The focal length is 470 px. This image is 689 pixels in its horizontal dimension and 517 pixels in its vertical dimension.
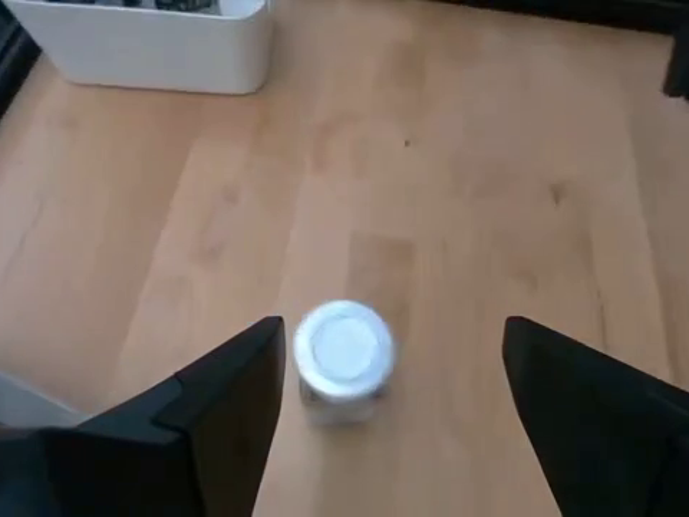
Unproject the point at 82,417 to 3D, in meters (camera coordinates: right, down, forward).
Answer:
(-0.160, 0.097, 0.283)

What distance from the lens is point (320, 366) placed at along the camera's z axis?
0.201m

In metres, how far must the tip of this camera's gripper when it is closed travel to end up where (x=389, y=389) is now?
0.205

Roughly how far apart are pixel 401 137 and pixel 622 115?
0.209m

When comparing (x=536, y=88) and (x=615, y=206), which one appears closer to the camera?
(x=615, y=206)

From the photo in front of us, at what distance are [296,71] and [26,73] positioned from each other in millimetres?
232

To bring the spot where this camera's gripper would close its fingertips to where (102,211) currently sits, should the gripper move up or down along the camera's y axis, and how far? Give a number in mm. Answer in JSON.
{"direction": "up", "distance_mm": 55}

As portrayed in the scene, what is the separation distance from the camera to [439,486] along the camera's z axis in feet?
0.915

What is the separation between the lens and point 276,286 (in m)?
0.331

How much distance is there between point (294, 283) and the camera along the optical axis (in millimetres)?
332

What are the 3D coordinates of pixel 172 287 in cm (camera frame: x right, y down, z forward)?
(-12.0, 2.1, 32.6)

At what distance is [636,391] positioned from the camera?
0.068 m

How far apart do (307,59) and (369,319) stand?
0.306 metres

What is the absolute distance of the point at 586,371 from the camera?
0.248 feet

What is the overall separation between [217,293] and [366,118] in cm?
19.6

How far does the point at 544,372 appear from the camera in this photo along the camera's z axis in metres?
0.087

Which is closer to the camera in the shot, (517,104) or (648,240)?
(648,240)

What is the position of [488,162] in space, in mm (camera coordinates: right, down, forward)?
(121, -80, 388)

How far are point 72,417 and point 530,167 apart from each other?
38.1 cm

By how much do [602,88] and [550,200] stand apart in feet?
0.484

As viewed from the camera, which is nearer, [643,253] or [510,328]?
[510,328]

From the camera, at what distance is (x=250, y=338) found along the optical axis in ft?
0.307

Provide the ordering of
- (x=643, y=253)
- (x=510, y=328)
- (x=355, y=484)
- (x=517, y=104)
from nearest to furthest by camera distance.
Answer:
1. (x=510, y=328)
2. (x=355, y=484)
3. (x=643, y=253)
4. (x=517, y=104)

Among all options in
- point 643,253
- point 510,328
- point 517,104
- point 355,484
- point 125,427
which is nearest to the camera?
point 125,427

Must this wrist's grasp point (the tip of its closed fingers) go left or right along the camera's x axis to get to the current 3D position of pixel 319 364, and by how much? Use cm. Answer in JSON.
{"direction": "left", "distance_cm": 2.2}

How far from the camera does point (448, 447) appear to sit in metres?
0.289

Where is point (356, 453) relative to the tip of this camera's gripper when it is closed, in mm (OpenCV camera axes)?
(-4, 100, 176)
